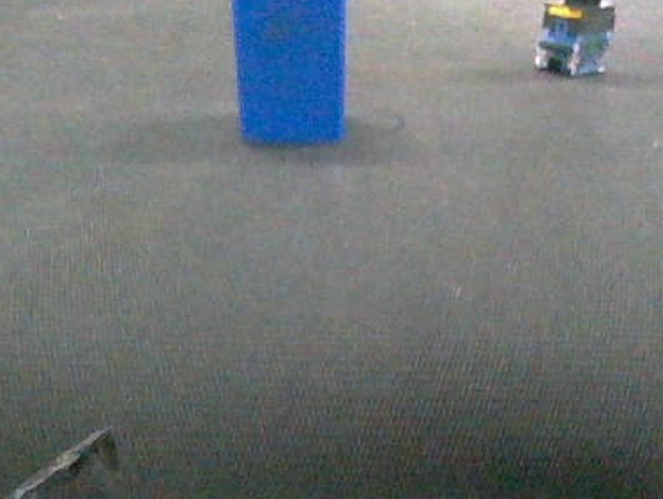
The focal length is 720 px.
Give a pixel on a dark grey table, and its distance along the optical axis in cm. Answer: (x=335, y=319), 20 centimeters
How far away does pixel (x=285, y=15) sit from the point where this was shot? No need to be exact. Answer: 31 centimeters
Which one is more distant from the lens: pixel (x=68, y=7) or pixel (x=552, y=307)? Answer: Pixel (x=68, y=7)
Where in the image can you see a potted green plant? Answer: No potted green plant in view
